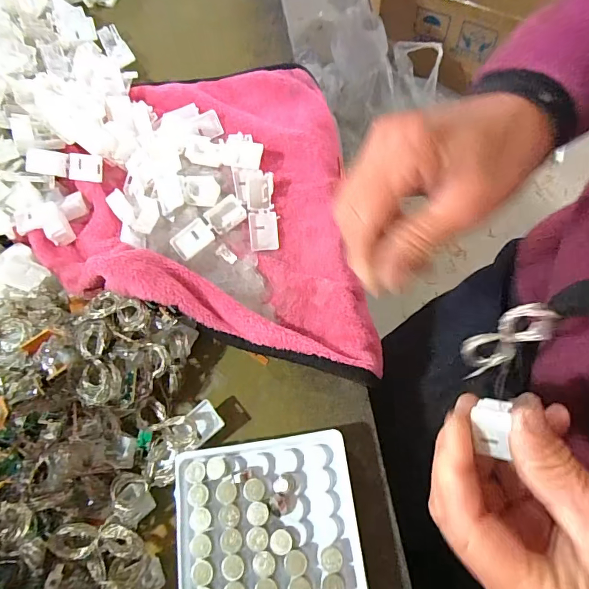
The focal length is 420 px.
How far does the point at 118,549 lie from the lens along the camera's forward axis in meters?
0.220

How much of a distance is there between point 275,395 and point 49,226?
190 millimetres

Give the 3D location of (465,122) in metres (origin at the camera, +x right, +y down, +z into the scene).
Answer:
(0.084, -0.085, 0.205)

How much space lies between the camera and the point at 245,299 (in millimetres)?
279

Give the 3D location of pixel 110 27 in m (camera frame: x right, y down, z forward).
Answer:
(-0.170, -0.247, 0.386)

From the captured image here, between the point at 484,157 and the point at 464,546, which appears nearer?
the point at 464,546

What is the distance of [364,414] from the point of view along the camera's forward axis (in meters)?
0.253

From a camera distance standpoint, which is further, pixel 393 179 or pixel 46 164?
pixel 46 164

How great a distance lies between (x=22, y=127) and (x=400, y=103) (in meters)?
0.879

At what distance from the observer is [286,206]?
303 mm

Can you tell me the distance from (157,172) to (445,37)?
37.17 inches

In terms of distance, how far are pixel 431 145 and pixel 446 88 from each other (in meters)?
0.930

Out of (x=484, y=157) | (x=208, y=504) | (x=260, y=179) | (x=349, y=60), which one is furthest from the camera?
(x=349, y=60)

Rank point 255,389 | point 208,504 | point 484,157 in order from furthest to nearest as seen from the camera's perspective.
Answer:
point 255,389
point 208,504
point 484,157

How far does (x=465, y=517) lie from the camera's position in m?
0.181

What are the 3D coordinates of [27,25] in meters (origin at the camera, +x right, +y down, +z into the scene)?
(-0.237, -0.239, 0.372)

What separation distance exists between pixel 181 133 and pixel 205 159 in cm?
3.1

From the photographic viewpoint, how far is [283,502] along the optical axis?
0.218 meters

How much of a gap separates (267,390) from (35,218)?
195 millimetres

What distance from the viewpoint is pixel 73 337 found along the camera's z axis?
25.5 cm

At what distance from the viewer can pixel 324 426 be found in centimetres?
25.2

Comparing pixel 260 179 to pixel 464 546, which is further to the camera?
pixel 260 179

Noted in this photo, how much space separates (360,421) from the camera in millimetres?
252
